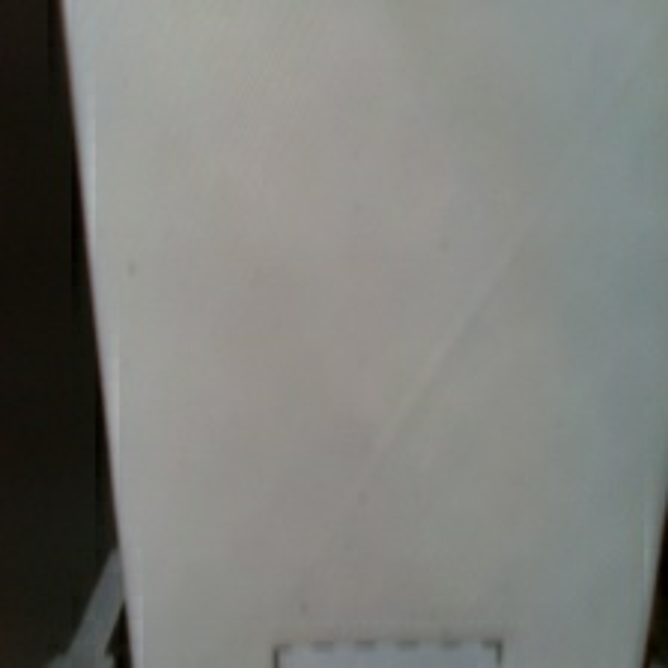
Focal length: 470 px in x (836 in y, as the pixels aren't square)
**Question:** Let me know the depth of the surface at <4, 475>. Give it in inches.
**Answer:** 7.7in

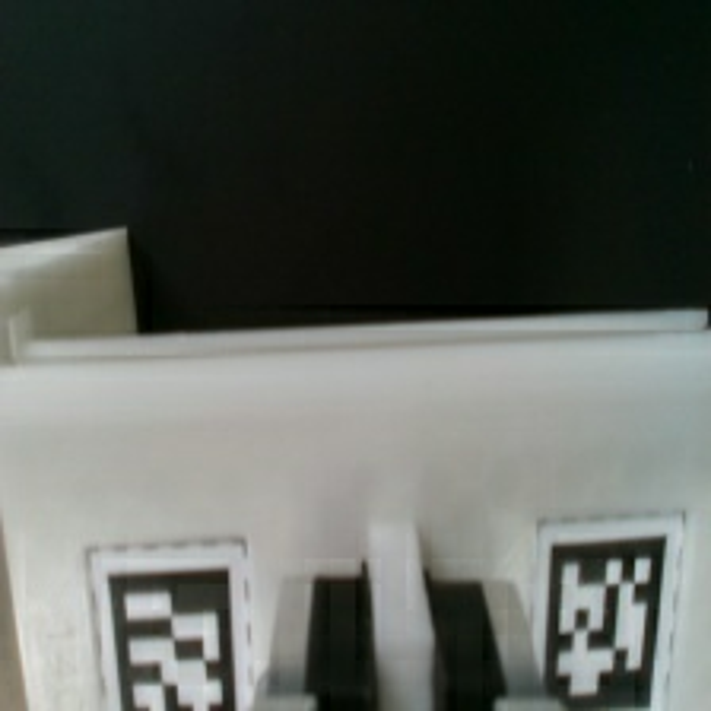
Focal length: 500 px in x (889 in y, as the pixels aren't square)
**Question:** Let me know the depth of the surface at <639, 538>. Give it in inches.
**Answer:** 4.5in

